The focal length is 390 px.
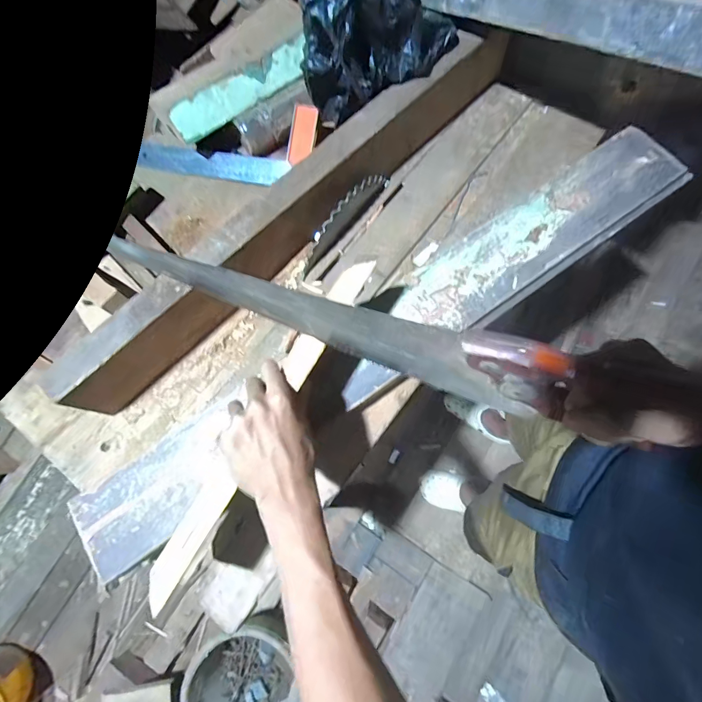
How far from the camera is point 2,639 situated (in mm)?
1193

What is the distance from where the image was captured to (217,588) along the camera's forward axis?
0.491m

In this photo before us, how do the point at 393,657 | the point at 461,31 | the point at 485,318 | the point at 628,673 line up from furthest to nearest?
1. the point at 393,657
2. the point at 461,31
3. the point at 485,318
4. the point at 628,673

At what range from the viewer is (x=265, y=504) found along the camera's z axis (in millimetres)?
340

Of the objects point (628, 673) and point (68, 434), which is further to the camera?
point (68, 434)

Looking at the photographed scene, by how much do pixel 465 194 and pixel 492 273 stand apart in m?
0.183

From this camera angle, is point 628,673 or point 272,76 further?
point 272,76

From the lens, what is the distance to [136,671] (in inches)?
41.46

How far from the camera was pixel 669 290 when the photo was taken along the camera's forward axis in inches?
54.92

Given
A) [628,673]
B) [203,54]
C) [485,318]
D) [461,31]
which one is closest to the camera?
[628,673]

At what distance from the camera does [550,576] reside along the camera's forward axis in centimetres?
42.2

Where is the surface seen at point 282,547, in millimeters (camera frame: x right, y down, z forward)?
(-56, 161, 317)

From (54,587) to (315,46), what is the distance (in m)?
1.664

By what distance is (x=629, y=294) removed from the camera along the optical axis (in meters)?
1.383

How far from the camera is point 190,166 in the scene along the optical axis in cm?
65.3

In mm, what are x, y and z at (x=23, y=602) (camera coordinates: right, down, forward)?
(-1043, 802, 1236)

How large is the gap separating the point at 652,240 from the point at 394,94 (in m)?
1.408

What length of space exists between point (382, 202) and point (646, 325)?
1.232 meters

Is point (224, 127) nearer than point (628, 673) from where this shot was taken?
No

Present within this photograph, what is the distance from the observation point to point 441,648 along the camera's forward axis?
46.04 inches

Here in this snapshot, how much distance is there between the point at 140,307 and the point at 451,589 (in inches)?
48.35

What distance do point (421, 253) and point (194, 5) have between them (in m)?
1.105

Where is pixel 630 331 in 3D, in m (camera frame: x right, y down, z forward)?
(0.977, -0.068, 1.356)
